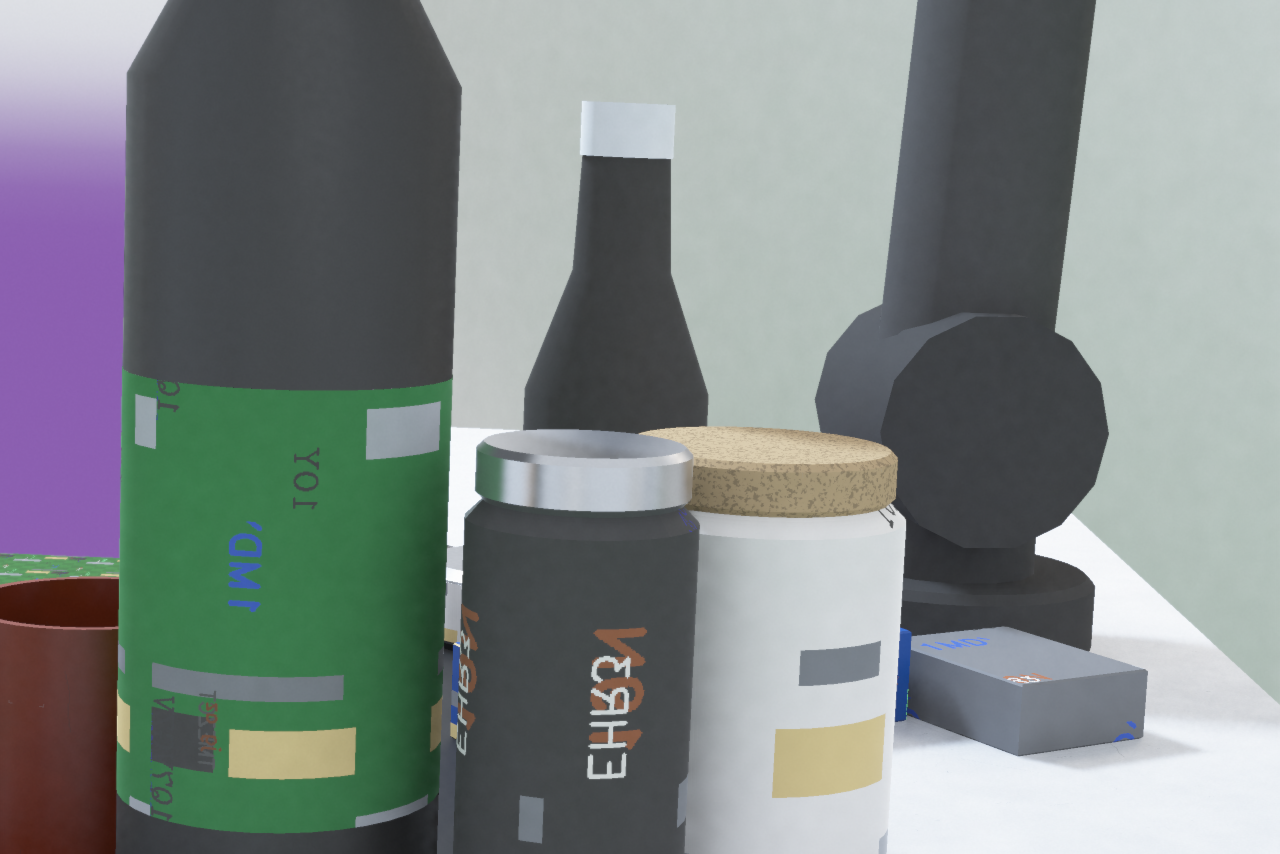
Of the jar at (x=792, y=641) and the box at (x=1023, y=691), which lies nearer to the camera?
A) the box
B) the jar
B

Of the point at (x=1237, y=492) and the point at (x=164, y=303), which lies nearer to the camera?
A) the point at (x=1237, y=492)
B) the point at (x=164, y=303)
B

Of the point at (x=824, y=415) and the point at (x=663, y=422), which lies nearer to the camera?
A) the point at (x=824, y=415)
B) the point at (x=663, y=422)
B

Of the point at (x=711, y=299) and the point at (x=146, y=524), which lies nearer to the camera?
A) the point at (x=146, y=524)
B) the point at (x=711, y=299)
A

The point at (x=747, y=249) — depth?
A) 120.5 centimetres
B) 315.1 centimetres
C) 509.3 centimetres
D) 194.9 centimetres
C

